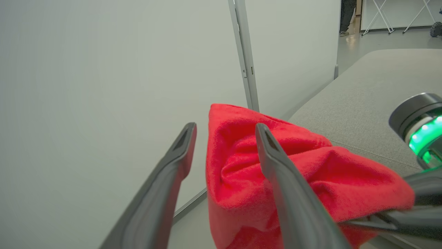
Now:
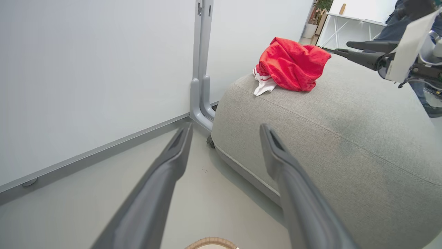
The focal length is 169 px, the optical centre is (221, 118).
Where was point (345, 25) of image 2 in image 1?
[386, 1]
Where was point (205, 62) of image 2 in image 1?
[257, 106]
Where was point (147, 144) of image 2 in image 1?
hidden
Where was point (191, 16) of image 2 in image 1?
[239, 82]
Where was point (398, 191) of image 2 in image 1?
out of view
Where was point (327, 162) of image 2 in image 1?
hidden
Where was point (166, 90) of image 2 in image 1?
hidden
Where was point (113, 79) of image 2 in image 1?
[201, 145]
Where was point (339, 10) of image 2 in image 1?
out of view
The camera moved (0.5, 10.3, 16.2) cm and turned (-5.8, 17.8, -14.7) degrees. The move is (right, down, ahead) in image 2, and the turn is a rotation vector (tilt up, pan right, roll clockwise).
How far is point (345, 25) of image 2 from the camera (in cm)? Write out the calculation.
In image 1: (386, 1)
Lens distortion: too large to triangulate
Depth: about 316.2 cm
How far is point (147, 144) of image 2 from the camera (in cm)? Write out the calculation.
In image 1: hidden, so can't triangulate
Depth: about 66.6 cm
